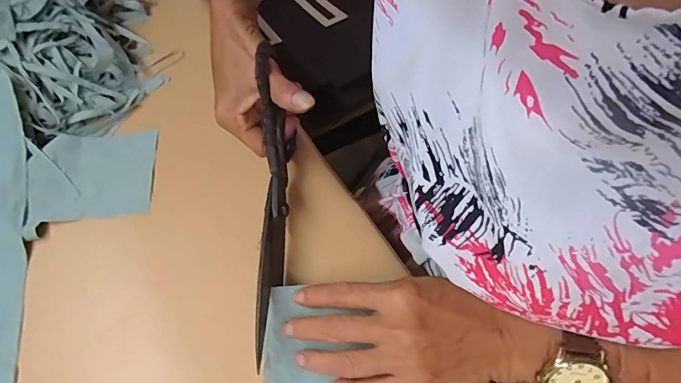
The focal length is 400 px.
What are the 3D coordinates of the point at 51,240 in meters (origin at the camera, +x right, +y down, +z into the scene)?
(-0.239, 0.040, 0.323)

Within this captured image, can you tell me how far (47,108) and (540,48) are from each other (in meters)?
0.422

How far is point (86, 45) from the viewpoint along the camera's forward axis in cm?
40.2

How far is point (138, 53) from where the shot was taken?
1.421 ft

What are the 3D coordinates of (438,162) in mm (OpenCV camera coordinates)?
(56, -16, 233)

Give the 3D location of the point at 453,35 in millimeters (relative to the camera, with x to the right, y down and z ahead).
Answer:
(54, -76, 198)

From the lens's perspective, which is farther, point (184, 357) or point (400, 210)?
point (400, 210)

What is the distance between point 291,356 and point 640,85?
0.234 metres

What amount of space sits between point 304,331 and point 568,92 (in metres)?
0.195

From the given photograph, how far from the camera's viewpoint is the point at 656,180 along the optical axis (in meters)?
0.154

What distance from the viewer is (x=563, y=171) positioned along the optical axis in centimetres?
17.2

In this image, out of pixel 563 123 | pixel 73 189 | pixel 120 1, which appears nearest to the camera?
pixel 563 123

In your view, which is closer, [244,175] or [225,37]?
[225,37]

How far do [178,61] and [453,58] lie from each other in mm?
330

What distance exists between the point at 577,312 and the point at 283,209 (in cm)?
19.2

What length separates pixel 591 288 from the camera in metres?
0.191

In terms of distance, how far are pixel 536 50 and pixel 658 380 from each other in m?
0.200

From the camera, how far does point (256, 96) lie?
0.969 ft

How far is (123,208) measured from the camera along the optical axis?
1.114ft

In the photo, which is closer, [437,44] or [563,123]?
[563,123]

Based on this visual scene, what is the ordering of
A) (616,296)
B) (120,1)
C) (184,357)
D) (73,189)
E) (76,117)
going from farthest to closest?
(120,1), (76,117), (73,189), (184,357), (616,296)

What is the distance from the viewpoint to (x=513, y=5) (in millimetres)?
159

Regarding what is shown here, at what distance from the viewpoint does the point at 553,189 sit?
176mm
